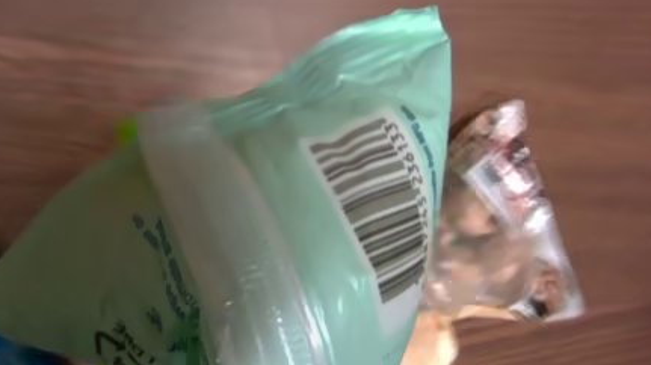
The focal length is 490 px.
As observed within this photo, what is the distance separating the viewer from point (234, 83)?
0.922ft

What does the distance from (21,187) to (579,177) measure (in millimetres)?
368

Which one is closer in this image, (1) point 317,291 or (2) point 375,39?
(1) point 317,291

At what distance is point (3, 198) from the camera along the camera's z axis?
0.250 meters

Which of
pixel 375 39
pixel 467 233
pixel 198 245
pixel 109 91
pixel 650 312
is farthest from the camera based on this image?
pixel 650 312

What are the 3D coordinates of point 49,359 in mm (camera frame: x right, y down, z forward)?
(-151, 97, 253)

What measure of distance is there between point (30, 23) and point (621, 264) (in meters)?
0.438

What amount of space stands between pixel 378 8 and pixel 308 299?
10.55 inches

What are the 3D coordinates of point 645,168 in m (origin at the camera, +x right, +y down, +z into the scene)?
(0.241, -0.011, 0.390)

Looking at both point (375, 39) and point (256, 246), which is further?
point (375, 39)

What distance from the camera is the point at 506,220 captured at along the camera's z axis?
336 millimetres

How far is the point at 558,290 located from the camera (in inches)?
13.98

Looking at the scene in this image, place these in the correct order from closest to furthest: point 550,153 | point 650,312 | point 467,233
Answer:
point 467,233 → point 550,153 → point 650,312

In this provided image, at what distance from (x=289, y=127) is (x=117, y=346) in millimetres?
45

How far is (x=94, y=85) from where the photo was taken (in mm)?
257

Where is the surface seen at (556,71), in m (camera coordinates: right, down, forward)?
(0.157, -0.076, 0.350)

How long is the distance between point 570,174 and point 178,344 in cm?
36.0

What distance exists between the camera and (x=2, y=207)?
0.251 meters

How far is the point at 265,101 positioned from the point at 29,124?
8.62 inches

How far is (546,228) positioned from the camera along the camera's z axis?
35.0 cm

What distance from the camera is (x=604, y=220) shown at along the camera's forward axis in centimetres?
38.5

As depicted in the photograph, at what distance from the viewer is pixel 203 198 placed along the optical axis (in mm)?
70

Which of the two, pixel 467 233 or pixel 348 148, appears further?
pixel 467 233
